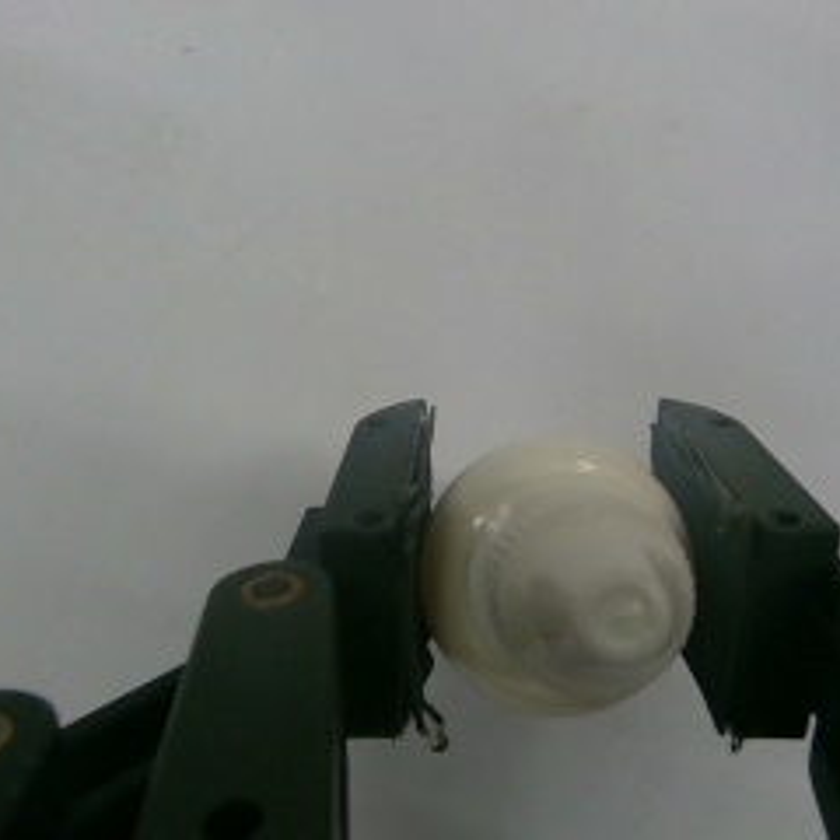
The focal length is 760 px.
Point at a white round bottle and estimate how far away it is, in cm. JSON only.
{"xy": [561, 593], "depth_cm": 7.0}
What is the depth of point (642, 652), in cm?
7.0
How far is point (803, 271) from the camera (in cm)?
15.0
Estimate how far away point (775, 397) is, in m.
0.147
